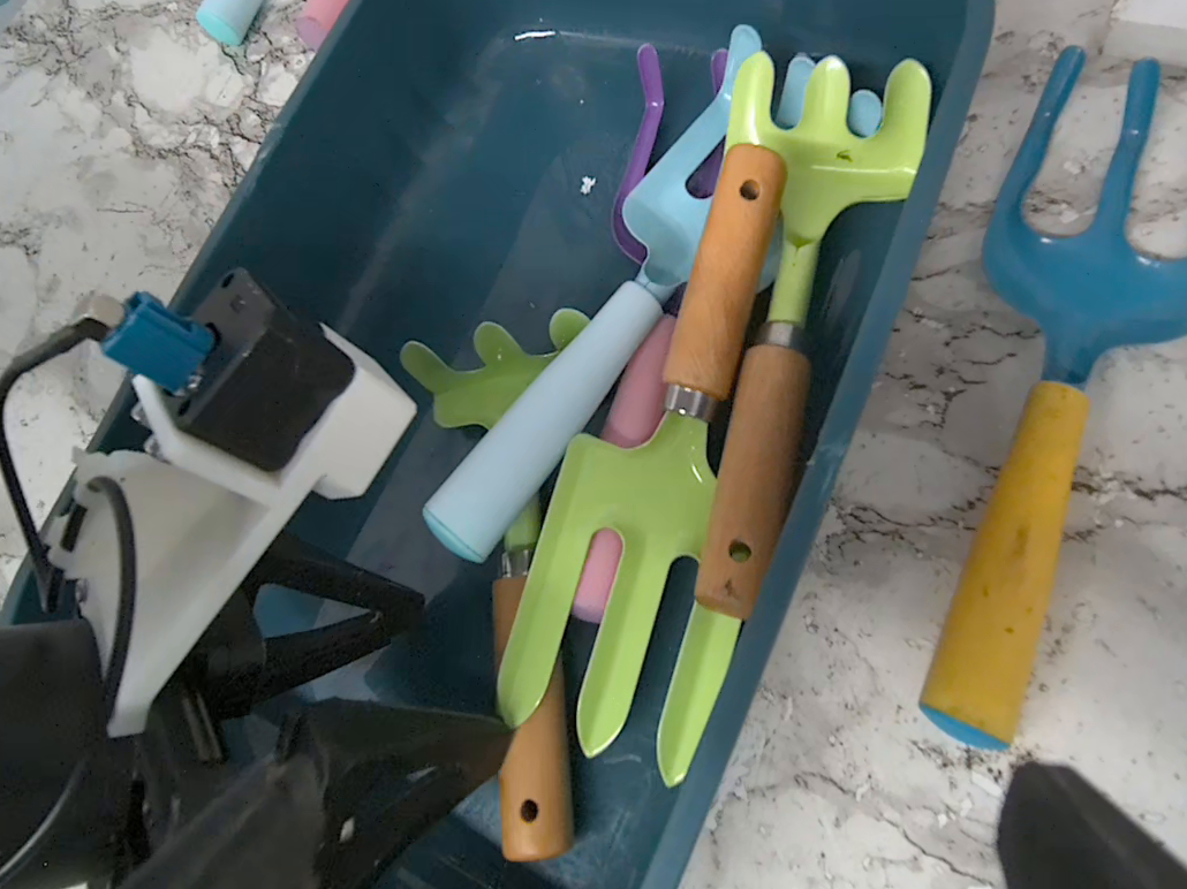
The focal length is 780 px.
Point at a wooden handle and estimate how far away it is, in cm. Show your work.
Position in the image: (773, 375)
Edge pixels: (726, 613), (785, 347)
Apparent size = sqrt((785 - 726)^2 + (613 - 347)^2) = 272 px
Actual size: about 7.7 cm
Distance from the camera = focal length * actual size / apparent size = 780 * 7.7 / 272 = 22.1 cm
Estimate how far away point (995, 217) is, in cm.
27.0
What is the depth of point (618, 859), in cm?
24.1
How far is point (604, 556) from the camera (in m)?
0.239
